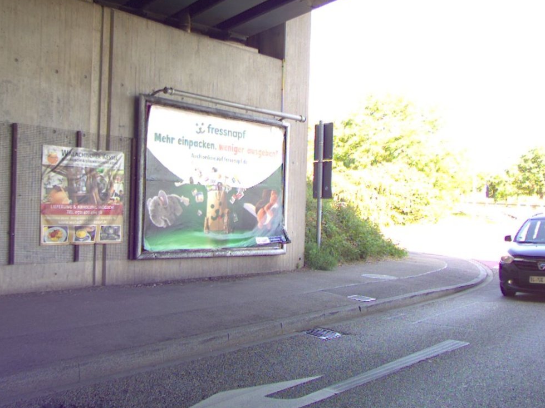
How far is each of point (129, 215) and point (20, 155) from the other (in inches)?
83.4

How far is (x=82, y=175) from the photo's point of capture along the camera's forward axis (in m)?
8.41

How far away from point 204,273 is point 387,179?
41.2 metres

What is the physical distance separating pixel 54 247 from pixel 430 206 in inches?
1856

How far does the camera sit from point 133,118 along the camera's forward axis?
9207 mm

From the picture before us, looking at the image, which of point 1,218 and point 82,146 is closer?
point 1,218

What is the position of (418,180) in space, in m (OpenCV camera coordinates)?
(13.08, -2.10, 53.01)

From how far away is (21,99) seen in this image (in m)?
7.71

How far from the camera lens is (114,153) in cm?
891

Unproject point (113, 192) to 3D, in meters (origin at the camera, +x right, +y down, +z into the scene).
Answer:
(-2.63, -0.18, 8.90)

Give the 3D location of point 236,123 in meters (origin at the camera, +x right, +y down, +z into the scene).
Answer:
(-0.73, -1.53, 10.88)

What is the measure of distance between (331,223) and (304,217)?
77cm

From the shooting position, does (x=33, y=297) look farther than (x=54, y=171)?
No

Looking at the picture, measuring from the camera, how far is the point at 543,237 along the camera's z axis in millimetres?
11620

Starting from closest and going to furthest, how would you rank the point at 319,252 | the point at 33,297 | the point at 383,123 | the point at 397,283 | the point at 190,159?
the point at 33,297, the point at 190,159, the point at 397,283, the point at 319,252, the point at 383,123

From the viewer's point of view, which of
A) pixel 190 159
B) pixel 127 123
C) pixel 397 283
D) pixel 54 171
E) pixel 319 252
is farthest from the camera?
pixel 319 252

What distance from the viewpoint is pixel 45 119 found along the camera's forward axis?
7992mm

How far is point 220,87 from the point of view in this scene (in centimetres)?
1072

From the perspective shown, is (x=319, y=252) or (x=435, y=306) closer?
(x=435, y=306)

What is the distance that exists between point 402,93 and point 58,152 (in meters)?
58.9

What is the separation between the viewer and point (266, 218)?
453 inches

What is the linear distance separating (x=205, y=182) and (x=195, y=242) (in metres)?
1.10

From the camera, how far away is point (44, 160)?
8.01m
